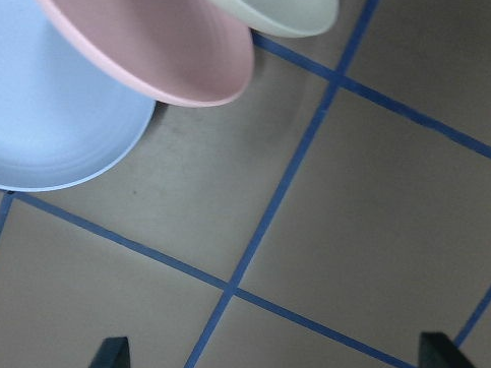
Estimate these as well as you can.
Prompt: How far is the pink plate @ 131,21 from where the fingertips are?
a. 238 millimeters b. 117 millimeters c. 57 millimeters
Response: a

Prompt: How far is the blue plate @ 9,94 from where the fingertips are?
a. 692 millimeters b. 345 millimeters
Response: b

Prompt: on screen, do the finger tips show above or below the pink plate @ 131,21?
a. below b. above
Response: a

